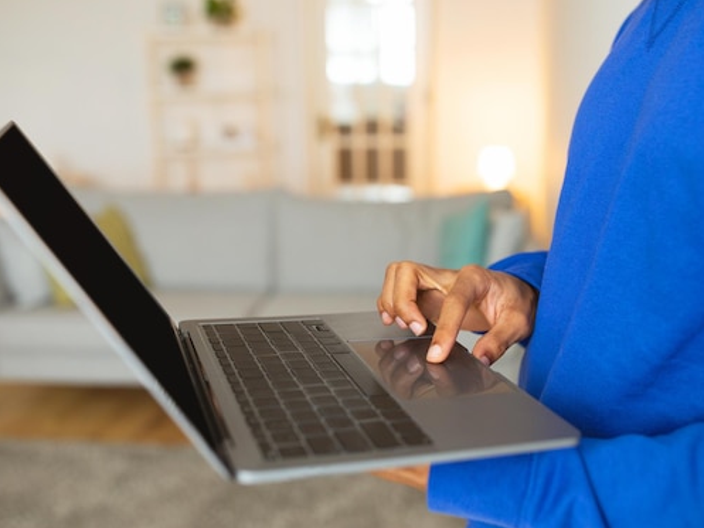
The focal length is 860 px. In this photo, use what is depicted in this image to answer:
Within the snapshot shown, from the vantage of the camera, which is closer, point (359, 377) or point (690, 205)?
point (690, 205)

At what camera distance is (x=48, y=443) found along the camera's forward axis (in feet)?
10.0

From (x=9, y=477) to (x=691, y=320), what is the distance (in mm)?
2664

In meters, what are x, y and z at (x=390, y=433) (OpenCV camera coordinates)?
(0.02, 0.11, 0.55)

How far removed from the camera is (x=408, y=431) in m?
0.56

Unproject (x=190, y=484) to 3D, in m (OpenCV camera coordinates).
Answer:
(-0.51, 0.69, 2.71)

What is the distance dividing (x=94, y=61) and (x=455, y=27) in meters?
2.46

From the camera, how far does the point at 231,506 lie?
256cm

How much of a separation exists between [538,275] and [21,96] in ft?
18.8

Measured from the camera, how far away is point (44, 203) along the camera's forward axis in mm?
650

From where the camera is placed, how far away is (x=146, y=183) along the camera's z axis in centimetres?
606

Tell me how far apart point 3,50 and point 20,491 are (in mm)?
4054

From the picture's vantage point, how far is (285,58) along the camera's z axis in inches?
232

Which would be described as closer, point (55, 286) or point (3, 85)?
point (55, 286)

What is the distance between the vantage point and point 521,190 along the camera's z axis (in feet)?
19.1

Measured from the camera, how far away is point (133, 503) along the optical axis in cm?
260

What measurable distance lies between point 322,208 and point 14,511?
171 cm

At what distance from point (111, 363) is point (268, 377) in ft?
9.04

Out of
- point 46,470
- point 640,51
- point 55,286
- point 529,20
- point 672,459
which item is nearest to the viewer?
point 672,459

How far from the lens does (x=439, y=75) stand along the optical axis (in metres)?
5.82

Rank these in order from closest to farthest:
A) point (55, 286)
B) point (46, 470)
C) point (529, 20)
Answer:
point (46, 470) < point (55, 286) < point (529, 20)

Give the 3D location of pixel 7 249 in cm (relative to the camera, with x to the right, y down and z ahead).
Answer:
(-137, -6, 348)

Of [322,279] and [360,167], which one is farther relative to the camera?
[360,167]
